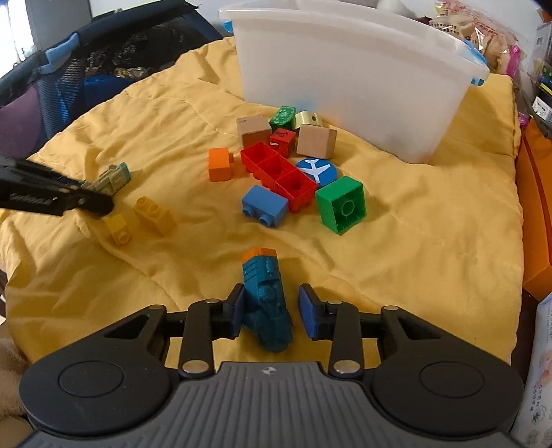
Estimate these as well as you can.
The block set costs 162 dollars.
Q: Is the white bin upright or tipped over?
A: The white bin is upright.
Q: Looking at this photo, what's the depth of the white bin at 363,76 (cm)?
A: About 19.0 centimetres.
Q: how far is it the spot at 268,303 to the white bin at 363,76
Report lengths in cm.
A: It's about 20.5 centimetres.
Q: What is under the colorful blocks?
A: A yellow cloth
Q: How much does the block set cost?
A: The block set costs 162 dollars.
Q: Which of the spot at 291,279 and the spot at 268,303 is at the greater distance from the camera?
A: I'd go with the spot at 291,279.
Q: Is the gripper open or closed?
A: The gripper is partly open, with its fingers on either side of a blue-green object.
